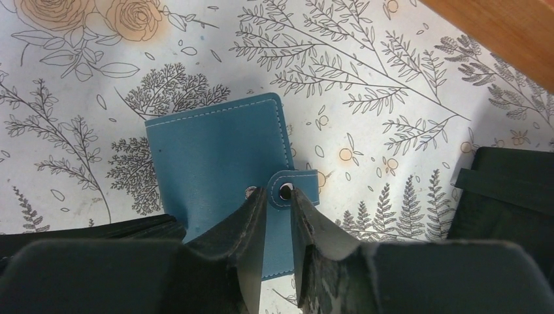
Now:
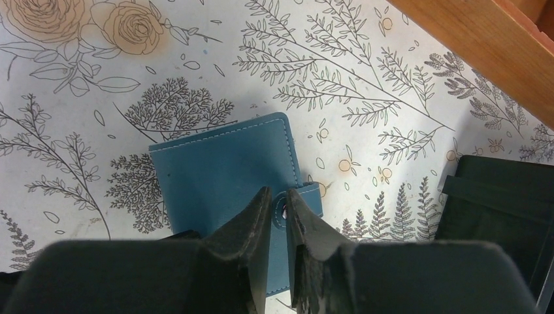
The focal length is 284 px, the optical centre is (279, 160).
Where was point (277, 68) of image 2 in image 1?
[274, 53]
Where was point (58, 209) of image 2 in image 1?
[63, 188]
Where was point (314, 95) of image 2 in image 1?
[313, 81]
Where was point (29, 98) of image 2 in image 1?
[39, 83]
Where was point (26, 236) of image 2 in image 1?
[35, 212]
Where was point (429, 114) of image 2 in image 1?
[440, 102]
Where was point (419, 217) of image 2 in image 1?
[429, 213]
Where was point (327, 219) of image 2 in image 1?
[327, 210]
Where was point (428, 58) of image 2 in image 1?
[439, 42]
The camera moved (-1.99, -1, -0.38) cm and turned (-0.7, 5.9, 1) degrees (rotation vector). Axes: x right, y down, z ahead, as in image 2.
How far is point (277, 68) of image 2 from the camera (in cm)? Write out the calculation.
Match in image 1: (274, 53)
Lens distortion: small
With the camera's turn undone = (274, 53) rotated by (0.7, -5.9, -1) degrees = (243, 49)
Disparity in x = 243 − 277 = -34 px
Pixels from centre = 243 − 279 = -36 px
Depth = (focal length × move right − pixels from centre × move ahead) ÷ disparity = (284 × (-1.99) − (-36) × (-0.38)) ÷ (-34) = (-565.16 − 13.68) ÷ (-34) = -578.84 ÷ (-34) = 17.0 cm
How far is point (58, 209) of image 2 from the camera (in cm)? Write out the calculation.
Match in image 1: (63, 188)
Lens distortion: small
With the camera's turn undone = (63, 188) rotated by (0.7, -5.9, -1) degrees = (14, 191)
Disparity in x = 14 − 58 = -44 px
Pixels from centre = 14 − 279 = -265 px
Depth = (focal length × move right − pixels from centre × move ahead) ÷ disparity = (284 × (-1.99) − (-265) × (-0.38)) ÷ (-44) = (-565.16 − 100.7) ÷ (-44) = -665.86 ÷ (-44) = 15.1 cm
